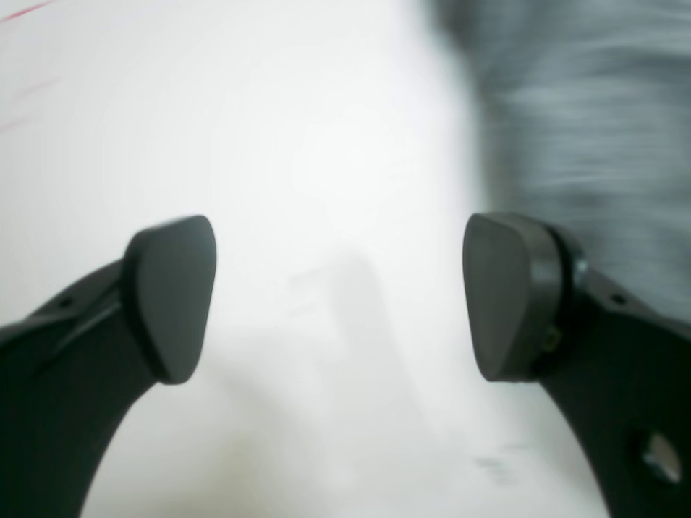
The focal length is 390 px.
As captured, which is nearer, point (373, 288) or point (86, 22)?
point (373, 288)

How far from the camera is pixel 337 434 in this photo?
166 mm

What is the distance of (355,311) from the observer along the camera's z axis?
0.185 m

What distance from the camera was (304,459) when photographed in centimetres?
16.5

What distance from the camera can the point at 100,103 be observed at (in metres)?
0.288

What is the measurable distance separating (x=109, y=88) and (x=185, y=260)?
280 mm

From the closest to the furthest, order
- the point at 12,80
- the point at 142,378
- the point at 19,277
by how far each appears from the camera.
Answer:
the point at 142,378, the point at 19,277, the point at 12,80

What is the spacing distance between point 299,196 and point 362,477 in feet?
0.458

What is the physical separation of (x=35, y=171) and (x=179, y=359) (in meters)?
0.272

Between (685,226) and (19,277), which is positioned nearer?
(685,226)

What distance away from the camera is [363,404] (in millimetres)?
168

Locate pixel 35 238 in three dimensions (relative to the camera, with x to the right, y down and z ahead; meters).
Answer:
(-0.192, -0.013, 0.245)

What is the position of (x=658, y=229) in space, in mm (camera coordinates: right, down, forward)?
(134, -13, 166)

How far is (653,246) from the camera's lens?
16.4cm

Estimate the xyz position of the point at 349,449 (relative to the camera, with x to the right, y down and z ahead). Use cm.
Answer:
(0.2, 8.0, 16.3)

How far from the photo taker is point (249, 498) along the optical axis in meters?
0.164

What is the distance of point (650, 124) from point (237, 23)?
272 mm

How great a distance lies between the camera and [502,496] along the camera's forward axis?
0.145 metres

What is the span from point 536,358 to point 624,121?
0.573 ft

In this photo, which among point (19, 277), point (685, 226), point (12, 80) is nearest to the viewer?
point (685, 226)

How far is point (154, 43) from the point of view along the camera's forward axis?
1.000 feet

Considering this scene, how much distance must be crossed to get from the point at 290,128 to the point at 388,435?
0.176m

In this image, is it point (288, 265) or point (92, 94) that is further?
point (92, 94)
